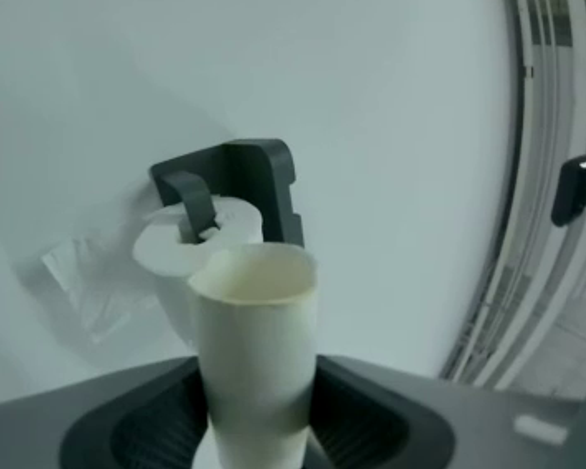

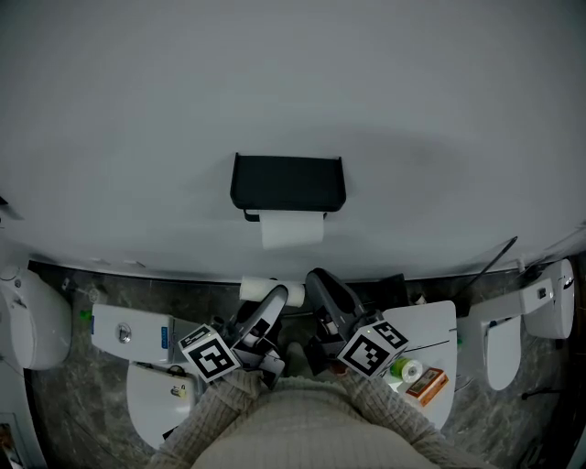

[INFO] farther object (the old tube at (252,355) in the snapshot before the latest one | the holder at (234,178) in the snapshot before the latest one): the holder
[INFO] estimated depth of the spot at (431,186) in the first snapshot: 20.5 inches
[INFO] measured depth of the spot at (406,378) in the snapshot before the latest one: 2.7 inches
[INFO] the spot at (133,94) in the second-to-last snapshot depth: 6.8 inches
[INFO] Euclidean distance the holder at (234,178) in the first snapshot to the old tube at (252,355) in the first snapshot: 8.5 inches
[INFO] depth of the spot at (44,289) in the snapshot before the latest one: 6.6 inches
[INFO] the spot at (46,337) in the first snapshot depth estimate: 7.0 inches
